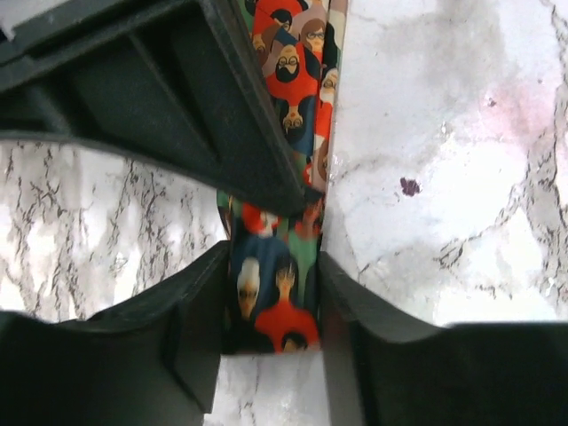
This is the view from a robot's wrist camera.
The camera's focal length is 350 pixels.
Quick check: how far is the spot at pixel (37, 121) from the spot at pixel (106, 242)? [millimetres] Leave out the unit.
77
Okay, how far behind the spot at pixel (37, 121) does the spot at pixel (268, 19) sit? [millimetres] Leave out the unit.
44
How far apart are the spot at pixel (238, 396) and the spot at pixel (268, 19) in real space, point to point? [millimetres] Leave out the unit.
167
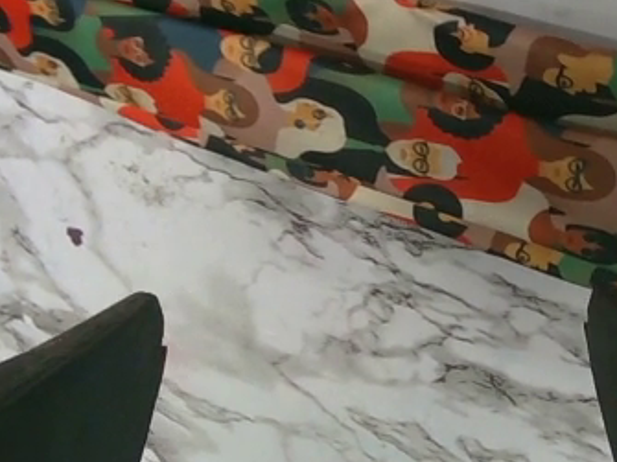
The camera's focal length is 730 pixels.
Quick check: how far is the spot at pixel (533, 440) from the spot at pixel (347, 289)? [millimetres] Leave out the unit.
75
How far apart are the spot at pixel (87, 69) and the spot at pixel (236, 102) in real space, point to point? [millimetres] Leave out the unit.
51
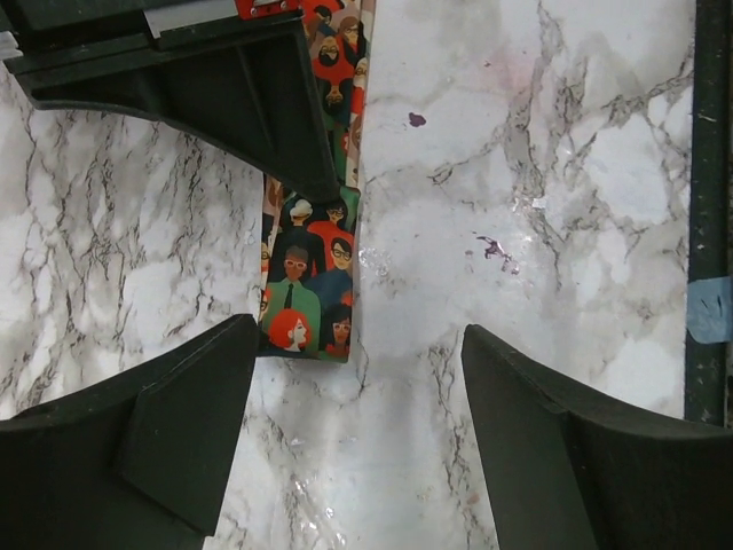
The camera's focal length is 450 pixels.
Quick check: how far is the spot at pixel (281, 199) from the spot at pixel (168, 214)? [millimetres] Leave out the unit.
64
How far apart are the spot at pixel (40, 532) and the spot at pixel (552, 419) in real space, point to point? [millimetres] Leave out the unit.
76
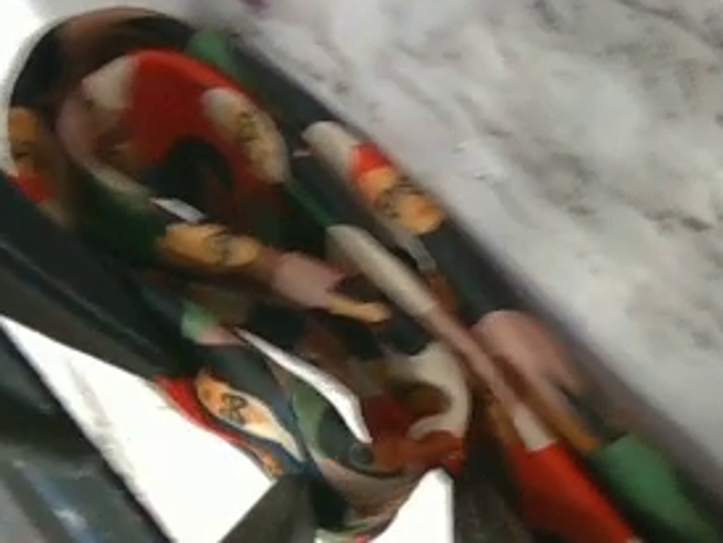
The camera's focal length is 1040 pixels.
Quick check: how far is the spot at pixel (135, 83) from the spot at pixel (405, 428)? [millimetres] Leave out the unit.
65
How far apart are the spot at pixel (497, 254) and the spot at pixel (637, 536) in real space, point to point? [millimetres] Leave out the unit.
40
